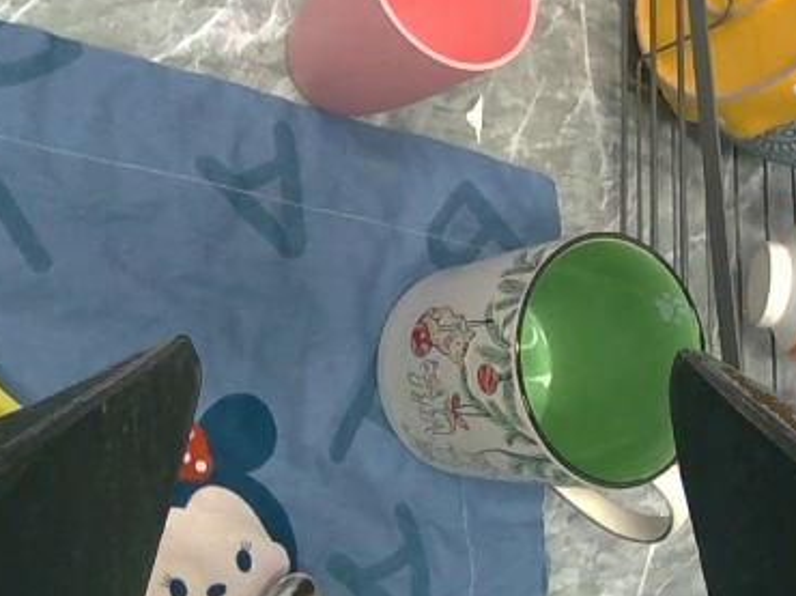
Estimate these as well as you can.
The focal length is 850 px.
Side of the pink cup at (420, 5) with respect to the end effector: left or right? left
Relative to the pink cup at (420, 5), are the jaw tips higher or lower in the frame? lower
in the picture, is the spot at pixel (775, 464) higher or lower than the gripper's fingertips lower
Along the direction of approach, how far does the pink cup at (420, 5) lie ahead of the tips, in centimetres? 25.5cm
